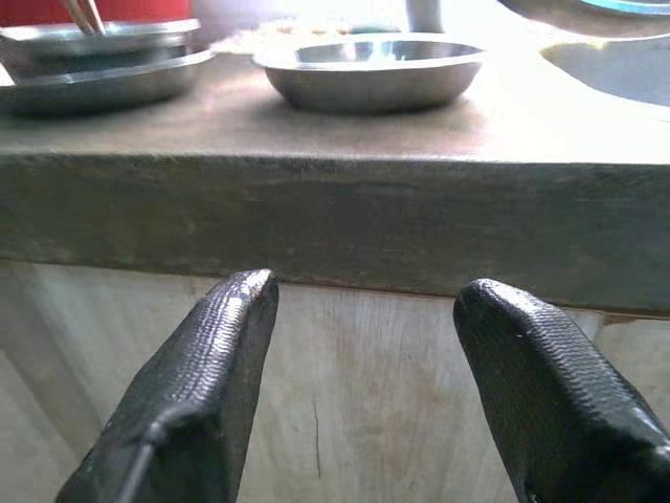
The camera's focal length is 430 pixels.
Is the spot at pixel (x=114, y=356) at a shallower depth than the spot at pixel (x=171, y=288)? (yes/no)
No.
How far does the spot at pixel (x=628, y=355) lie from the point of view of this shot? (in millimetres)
258 millimetres.
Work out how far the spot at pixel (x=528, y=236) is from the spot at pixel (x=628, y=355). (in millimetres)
124 millimetres.
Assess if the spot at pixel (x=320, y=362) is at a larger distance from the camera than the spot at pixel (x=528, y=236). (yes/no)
Yes.
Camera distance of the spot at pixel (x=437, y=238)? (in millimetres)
214 millimetres.
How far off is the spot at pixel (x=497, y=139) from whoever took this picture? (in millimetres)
211 millimetres.
